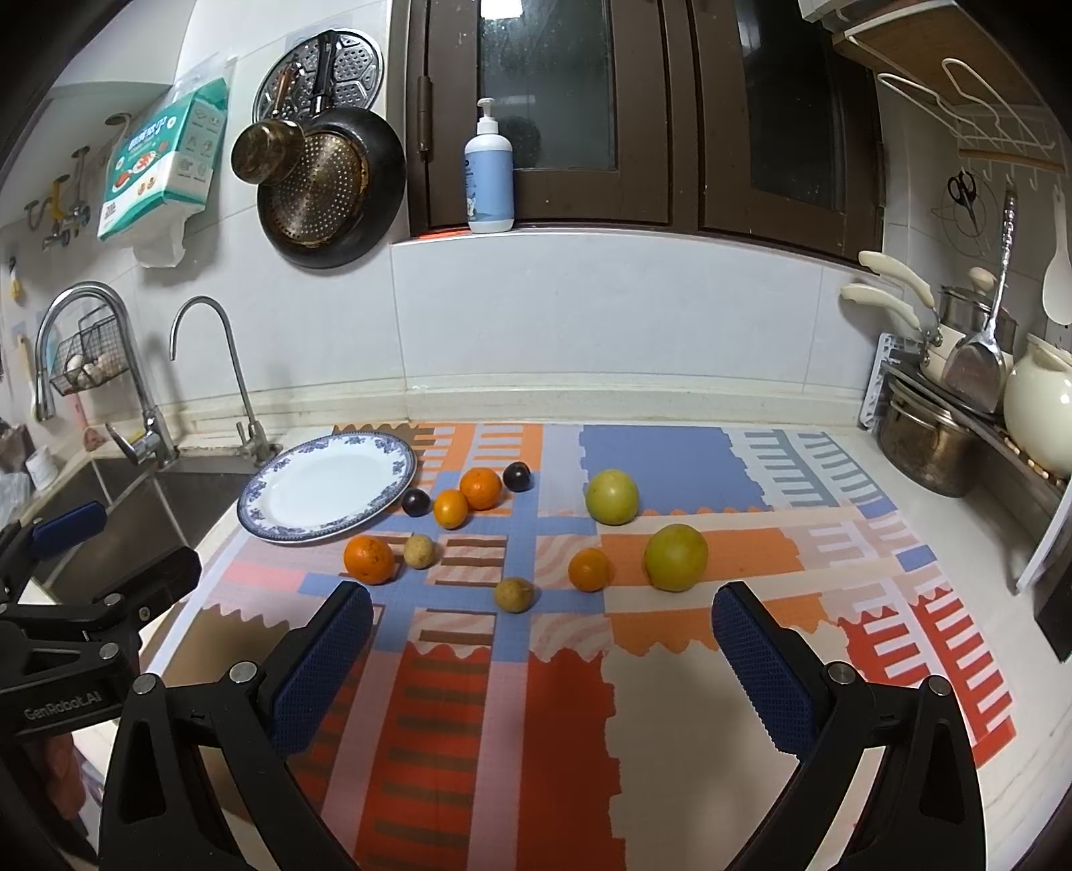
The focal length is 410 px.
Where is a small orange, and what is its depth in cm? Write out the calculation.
Pixel: (482, 488)
Edge pixels: (471, 469), (494, 507)
Size in pixels = sqrt((494 - 471)^2 + (507 - 469)^2) = 44 px
Actual size ≈ 4.1 cm
Depth = focal length * actual size / size in pixels = 410 * 4.1 / 44 = 38.2 cm
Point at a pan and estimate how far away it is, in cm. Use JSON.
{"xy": [336, 204], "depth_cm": 37.9}
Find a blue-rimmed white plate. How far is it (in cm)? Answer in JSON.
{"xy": [321, 488], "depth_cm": 41.6}
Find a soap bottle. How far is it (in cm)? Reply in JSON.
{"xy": [489, 152], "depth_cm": 39.1}
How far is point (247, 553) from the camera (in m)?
0.32
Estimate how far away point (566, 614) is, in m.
0.28
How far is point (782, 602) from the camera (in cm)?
27.2
